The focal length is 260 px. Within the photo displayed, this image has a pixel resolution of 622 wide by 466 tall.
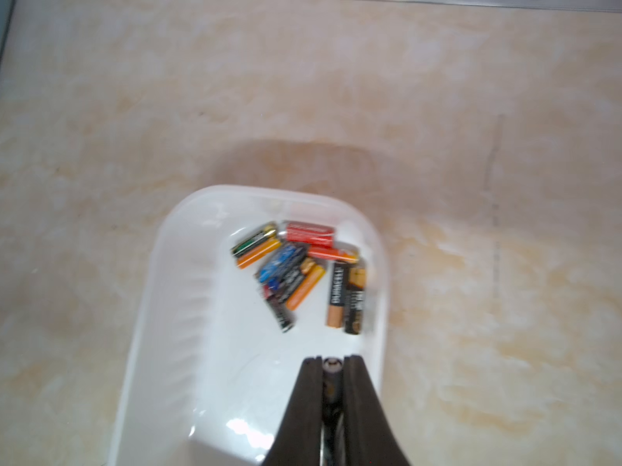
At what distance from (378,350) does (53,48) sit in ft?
1.56

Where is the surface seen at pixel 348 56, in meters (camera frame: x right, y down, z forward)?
(0.037, -0.162, 0.254)

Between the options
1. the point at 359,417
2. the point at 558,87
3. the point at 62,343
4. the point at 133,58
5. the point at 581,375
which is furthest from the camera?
the point at 133,58

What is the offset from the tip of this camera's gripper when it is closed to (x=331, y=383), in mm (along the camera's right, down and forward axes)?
(-1, -7, -16)

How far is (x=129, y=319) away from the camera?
0.867 feet

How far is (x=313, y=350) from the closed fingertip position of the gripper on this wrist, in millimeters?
134

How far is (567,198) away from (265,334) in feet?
0.90

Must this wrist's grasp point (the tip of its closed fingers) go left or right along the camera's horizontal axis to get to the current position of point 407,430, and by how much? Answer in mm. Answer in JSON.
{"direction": "right", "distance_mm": 68}

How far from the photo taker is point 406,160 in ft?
0.75

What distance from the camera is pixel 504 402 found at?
0.19m

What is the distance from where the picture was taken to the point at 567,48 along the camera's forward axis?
0.21m

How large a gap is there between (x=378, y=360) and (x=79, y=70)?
429 mm

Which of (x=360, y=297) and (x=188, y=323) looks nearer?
(x=360, y=297)

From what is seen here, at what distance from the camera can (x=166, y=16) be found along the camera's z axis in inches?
12.05

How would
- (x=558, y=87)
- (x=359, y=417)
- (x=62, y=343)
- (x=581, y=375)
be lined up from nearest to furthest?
(x=359, y=417)
(x=581, y=375)
(x=558, y=87)
(x=62, y=343)

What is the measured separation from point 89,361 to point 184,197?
6.73 inches

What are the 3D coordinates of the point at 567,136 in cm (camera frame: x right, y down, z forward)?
(21.5, -7.6, 20.2)

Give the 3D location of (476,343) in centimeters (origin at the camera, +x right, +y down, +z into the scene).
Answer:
(13.1, 8.1, 19.8)

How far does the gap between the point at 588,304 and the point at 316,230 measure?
216 mm

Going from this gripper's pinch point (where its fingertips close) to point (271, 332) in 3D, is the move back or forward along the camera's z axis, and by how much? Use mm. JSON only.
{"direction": "forward", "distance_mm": 136}

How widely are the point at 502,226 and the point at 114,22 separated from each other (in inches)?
18.27

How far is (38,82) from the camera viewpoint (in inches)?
13.06

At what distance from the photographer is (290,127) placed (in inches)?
10.09

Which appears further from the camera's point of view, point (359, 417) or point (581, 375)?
point (581, 375)

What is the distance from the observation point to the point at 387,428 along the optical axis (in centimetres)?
6.2

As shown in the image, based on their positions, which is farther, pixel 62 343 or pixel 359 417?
pixel 62 343

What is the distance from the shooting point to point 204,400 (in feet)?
0.78
